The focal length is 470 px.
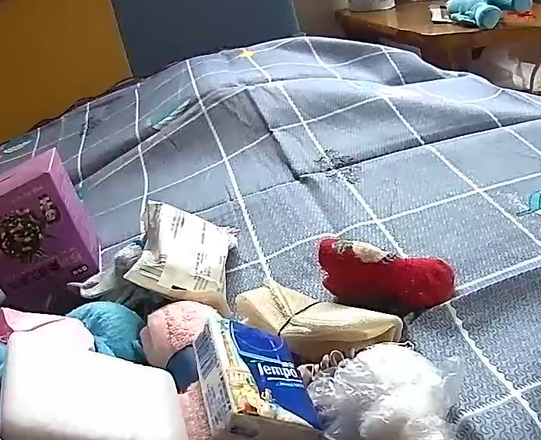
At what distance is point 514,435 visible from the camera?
19.6 cm

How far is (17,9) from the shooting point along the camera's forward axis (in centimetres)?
87.2

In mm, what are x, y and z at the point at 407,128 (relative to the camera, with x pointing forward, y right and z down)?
(512, 151, -107)

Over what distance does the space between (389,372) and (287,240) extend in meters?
0.204

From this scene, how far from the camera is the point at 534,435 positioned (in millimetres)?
193

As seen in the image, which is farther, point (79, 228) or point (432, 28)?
point (432, 28)

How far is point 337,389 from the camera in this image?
0.214 m

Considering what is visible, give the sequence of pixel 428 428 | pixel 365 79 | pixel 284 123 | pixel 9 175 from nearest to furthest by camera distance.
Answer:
pixel 428 428 < pixel 9 175 < pixel 284 123 < pixel 365 79

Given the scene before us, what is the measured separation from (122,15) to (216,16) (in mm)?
201

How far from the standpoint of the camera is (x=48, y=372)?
0.194 m

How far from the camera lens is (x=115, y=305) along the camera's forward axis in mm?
301

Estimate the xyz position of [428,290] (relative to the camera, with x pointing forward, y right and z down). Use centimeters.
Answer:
(29.0, 10.2, 4.4)

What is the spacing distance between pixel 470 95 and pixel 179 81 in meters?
0.443

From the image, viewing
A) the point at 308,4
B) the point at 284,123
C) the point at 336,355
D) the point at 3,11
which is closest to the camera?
the point at 336,355

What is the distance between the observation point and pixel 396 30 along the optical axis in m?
0.913

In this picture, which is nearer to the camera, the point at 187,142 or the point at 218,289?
the point at 218,289

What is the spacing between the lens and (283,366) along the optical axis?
0.239m

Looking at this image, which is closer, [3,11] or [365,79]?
[365,79]

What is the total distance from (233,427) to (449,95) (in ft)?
1.791

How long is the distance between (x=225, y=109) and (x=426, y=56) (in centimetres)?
46.7

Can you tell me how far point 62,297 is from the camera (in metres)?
0.413

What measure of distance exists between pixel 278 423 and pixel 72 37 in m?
0.966

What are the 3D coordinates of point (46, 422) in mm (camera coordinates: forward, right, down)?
(173, -100, 81)
